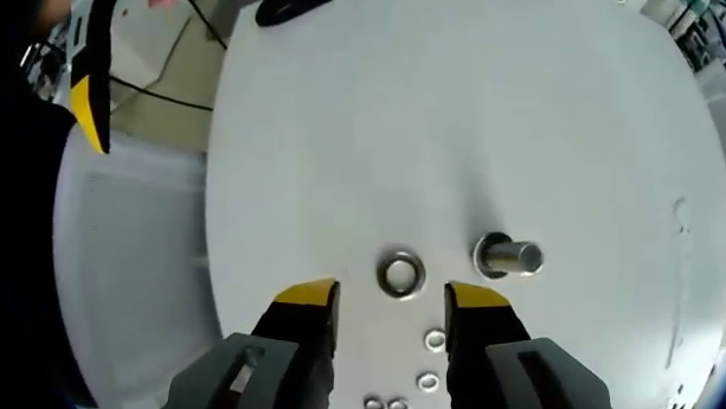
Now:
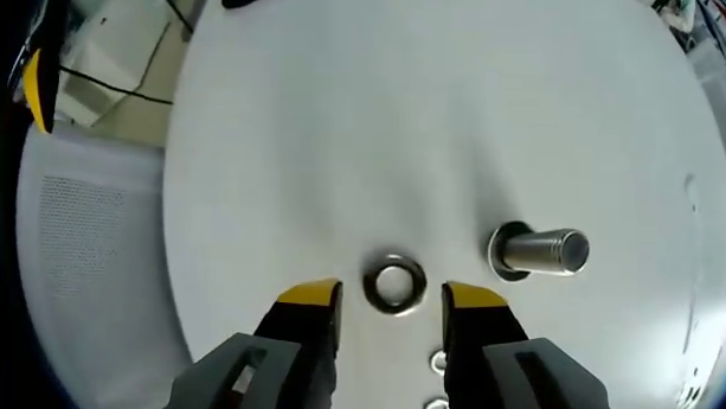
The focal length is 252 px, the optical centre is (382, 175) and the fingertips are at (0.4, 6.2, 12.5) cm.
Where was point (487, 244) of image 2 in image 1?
[473, 249]
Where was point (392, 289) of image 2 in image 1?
[398, 278]
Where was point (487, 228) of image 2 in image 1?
[475, 235]
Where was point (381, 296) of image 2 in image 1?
[390, 284]
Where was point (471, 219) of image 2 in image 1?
[464, 228]
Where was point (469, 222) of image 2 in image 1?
[462, 230]
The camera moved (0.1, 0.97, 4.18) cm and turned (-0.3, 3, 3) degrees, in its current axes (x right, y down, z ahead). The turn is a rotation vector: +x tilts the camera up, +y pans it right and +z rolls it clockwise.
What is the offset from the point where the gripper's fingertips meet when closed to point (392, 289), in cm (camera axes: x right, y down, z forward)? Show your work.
In image 1: (398, 278)
Lens distortion: too large to triangulate
Depth by eye ≈ 13.5 cm
Right of the camera ≈ 0.6 cm
Down from the camera ≈ 6.6 cm
From the fingertips = (right, down, depth) - fingertips = (0.6, 6.6, 13.5) - (0.4, 6.2, 12.5) = (0.2, 0.4, 1.0) cm
Would closing now pinch that exact spot? maybe
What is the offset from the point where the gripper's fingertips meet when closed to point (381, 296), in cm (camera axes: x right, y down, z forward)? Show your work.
In image 1: (390, 284)
Lens distortion: too large to triangulate
Depth by eye ≈ 13.4 cm
Right of the camera ≈ 0.0 cm
Down from the camera ≈ 7.0 cm
From the fingertips = (right, down, depth) - fingertips = (0.0, 7.0, 13.4) - (0.4, 6.2, 12.5) = (-0.4, 0.8, 0.9) cm
Would closing now pinch that exact spot? maybe
